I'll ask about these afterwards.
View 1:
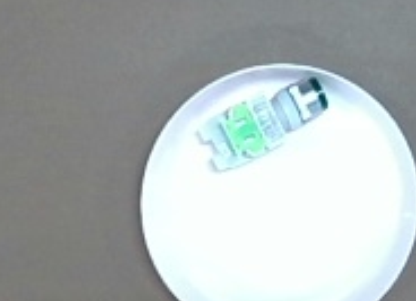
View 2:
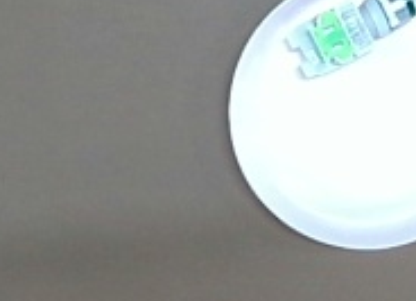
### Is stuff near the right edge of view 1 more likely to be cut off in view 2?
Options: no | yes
yes

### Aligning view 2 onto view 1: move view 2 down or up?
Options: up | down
down

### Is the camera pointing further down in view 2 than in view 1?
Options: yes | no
yes

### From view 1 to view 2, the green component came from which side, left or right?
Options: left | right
left

